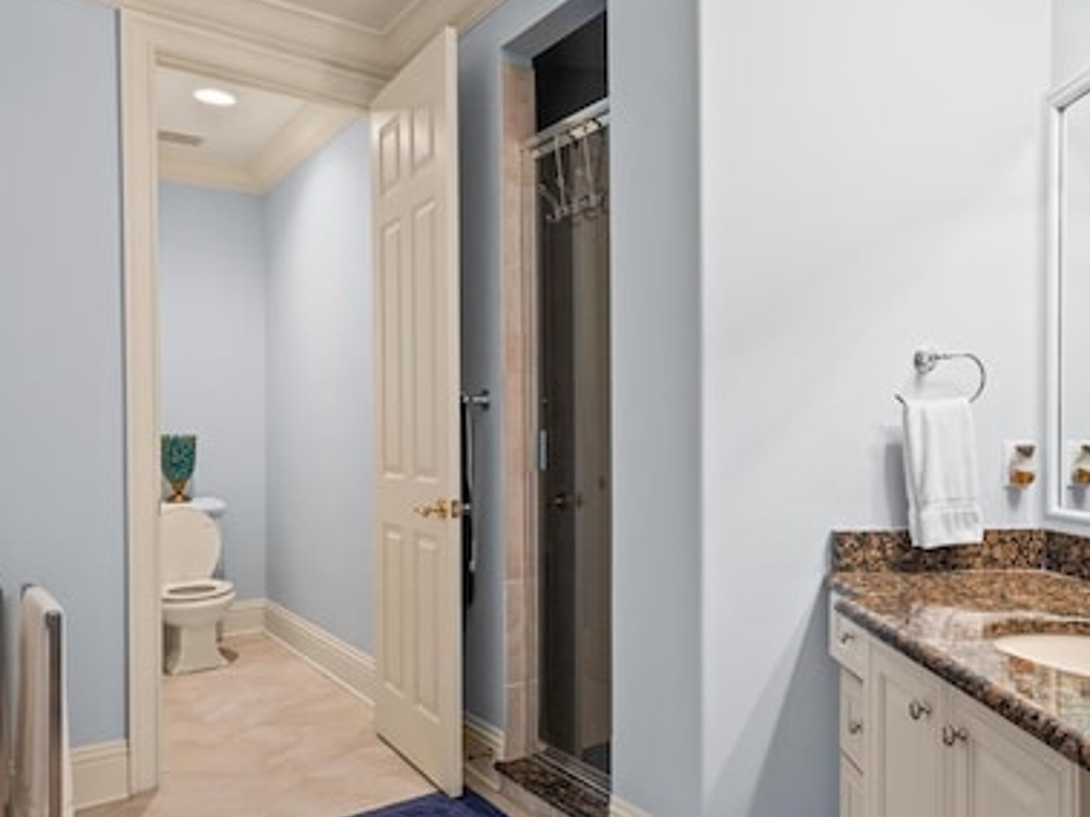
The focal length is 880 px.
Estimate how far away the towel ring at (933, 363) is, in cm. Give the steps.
Edges: (910, 375), (988, 378)
Actual size ≈ 18.5 cm
Size in pixels = √((988 − 910)² + (378 − 375)²) = 78 px
Distance = focal length × actual size ÷ size in pixels = 880 × 18.5 ÷ 78 = 208.7 cm
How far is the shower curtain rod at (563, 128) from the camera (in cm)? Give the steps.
Edges: (528, 149), (608, 111)
Actual size ≈ 27.1 cm
Size in pixels = √((608 − 528)² + (149 − 111)²) = 89 px
Distance = focal length × actual size ÷ size in pixels = 880 × 27.1 ÷ 89 = 268.0 cm
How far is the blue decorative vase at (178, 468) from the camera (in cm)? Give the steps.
Edges: (178, 434), (178, 501)
Actual size ≈ 34.2 cm
Size in pixels = 501 − 434 = 67 px
Distance = focal length × actual size ÷ size in pixels = 880 × 34.2 ÷ 67 = 449.2 cm
